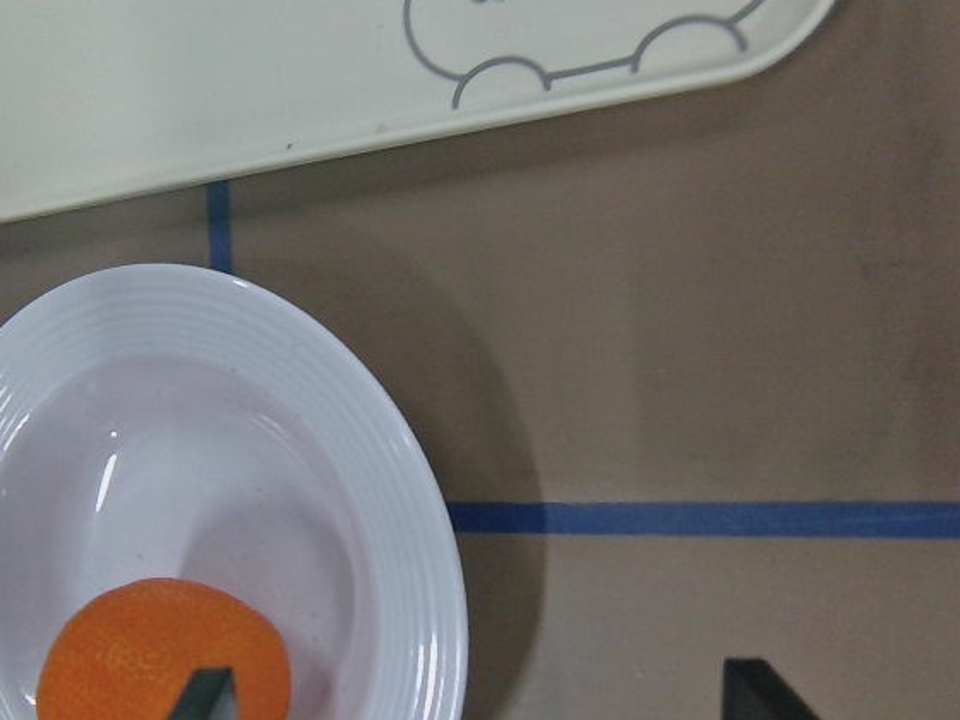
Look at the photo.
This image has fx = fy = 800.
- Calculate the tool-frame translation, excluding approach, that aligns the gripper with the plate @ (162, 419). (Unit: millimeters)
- Left: 103 mm, then up: 34 mm.
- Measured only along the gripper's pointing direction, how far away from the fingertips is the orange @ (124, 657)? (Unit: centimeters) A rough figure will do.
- 7 cm.
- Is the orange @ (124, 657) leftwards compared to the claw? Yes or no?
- Yes.
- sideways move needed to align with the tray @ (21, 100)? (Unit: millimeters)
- Left: 171 mm.
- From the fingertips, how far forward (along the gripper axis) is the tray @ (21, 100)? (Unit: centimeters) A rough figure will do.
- 18 cm.
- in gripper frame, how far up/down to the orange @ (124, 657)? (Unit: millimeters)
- Down: 27 mm.
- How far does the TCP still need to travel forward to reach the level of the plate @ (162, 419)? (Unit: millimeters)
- 129 mm.
